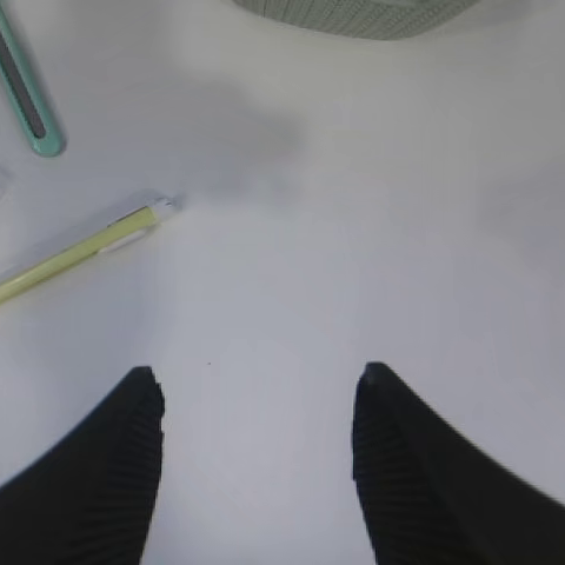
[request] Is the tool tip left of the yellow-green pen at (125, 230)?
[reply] No
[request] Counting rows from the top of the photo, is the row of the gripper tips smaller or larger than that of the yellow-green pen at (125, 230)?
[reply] Larger
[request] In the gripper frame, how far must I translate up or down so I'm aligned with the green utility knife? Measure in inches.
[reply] Up: 2.0 inches
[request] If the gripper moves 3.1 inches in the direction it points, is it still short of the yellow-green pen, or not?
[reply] Yes
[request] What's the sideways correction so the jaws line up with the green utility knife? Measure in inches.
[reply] Left: 5.0 inches
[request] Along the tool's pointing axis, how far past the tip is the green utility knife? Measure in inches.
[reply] ~8.9 inches
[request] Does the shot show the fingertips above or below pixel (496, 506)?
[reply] Above
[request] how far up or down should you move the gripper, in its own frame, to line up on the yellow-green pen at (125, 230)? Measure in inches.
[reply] Down: 1.5 inches
